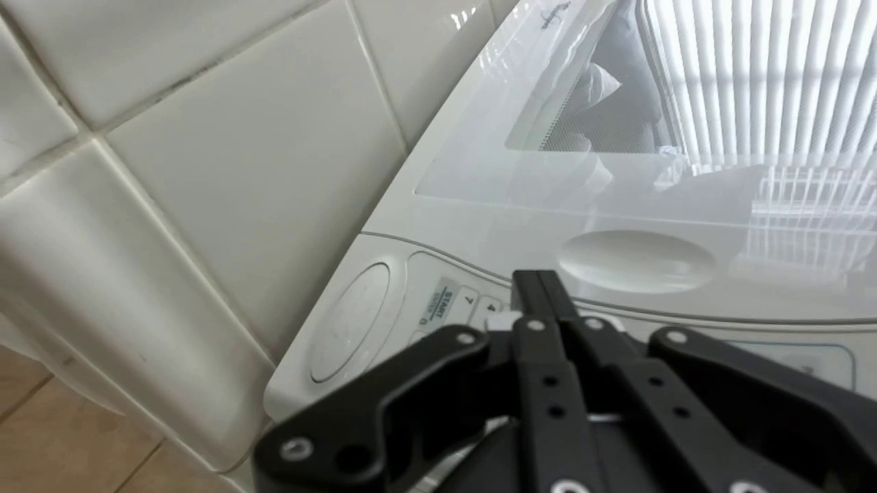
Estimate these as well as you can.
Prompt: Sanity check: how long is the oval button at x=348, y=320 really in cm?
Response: It's 6.3 cm long.

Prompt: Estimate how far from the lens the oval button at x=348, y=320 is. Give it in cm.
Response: Approximately 23.7 cm.

